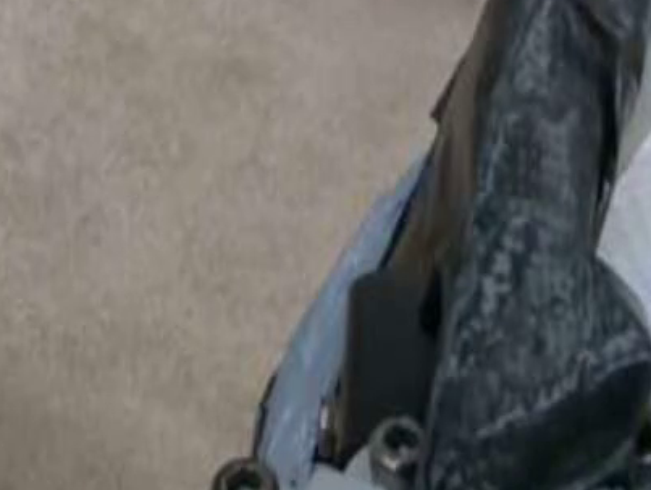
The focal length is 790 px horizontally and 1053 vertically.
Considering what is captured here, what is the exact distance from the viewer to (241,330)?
27.91 inches

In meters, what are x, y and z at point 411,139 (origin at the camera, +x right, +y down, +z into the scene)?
(0.106, -0.095, 0.948)

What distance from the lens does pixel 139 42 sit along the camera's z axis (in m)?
0.851

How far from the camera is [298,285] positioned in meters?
0.759

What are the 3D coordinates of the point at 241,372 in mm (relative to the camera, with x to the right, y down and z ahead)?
(-69, 82, 686)

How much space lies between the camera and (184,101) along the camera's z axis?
0.833m

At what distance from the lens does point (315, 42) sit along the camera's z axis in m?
0.975

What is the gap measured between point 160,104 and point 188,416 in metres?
0.278

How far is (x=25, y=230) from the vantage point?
680mm

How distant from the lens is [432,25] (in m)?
1.110

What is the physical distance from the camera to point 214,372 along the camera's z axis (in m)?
0.676

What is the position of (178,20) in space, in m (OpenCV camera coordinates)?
(-0.159, -0.187, 0.895)

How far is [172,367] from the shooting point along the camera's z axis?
2.175 feet
